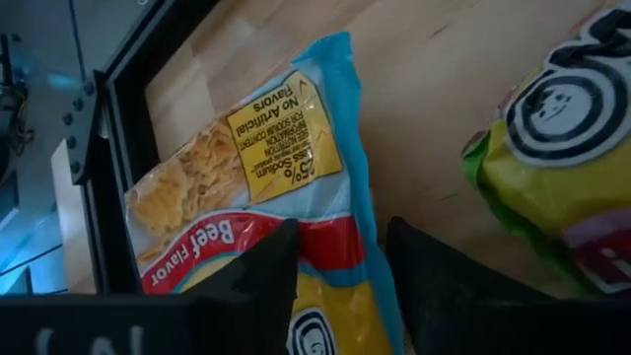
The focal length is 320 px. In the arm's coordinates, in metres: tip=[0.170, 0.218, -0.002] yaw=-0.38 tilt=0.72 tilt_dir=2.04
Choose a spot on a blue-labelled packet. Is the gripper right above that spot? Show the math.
Blue-labelled packet: at (257, 168)
Spot straight below the gripper: (347, 236)
Offset right in the image: about -0.022 m
Offset up in the image: about 0.023 m
Image right, in the arm's axes = (cos(yaw), sin(yaw)) = (cos(-0.38), sin(-0.38)) = (0.929, -0.371)
Image up, in the arm's axes = (-sin(yaw), cos(yaw)) = (0.371, 0.929)
Move = offset right * image right + offset up * image up = -0.022 * (0.929, -0.371) + 0.023 * (0.371, 0.929) = (-0.012, 0.030) m
Goal = tip + move = (0.170, 0.218) + (-0.012, 0.030) = (0.158, 0.248) m
Length of the move = sqrt((-0.012)^2 + 0.030^2) = 0.032 m
Lined up (within 0.02 m)? 0.032 >= 0.02, so no
